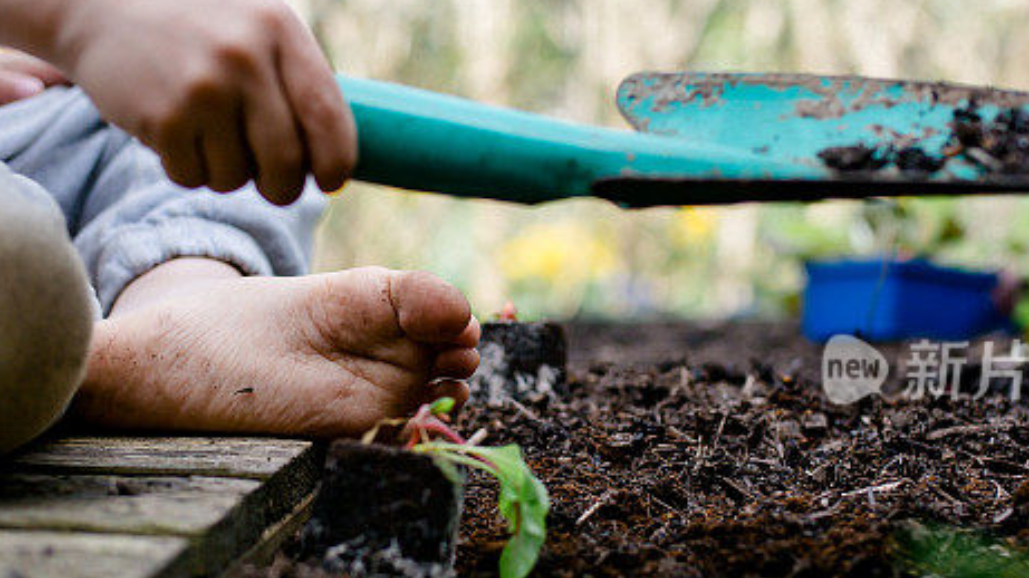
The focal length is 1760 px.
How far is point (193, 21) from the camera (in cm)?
42.9
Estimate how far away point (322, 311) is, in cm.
55.1
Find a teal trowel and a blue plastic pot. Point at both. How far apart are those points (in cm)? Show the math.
Teal trowel: pixel (735, 146), depth ≈ 53.1 cm
Blue plastic pot: pixel (898, 300), depth ≈ 96.9 cm
Difference in the image plane ≈ 17.0 cm
Depth difference = 96.9 − 53.1 = 43.8 cm
Distance = √(difference in the image plane² + depth difference²) = √(17.0² + 43.8²) = 47.0 cm
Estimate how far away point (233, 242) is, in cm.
65.6
